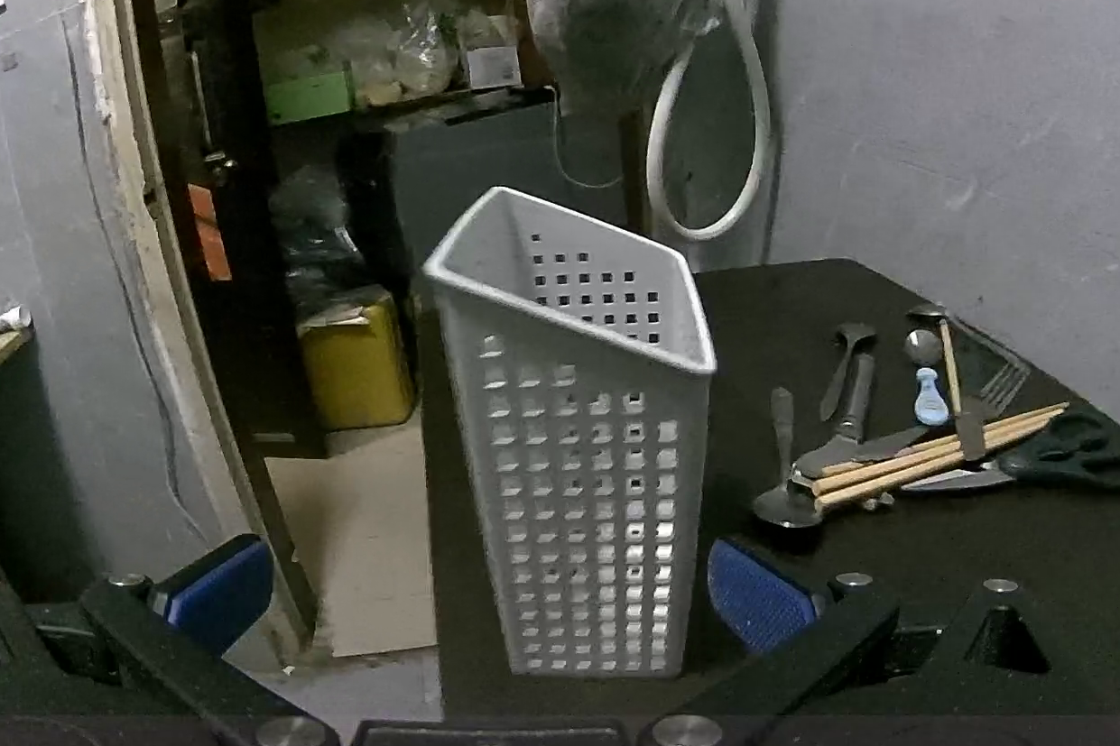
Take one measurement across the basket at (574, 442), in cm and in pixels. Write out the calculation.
Physical span ≈ 7.8 cm
Edges: (466, 457), (708, 404)
Span in pixels = √((708 - 466)² + (457 - 404)²) = 248 px
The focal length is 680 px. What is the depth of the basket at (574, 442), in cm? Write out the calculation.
Distance from the camera = focal length × physical span / span in pixels = 680 × 7.8 / 248 = 21.4 cm
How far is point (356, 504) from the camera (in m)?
1.662
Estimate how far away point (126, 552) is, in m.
1.041
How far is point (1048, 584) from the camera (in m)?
0.246
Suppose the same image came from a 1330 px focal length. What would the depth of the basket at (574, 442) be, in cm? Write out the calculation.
Distance from the camera = focal length × physical span / span in pixels = 1330 × 7.8 / 248 = 41.8 cm
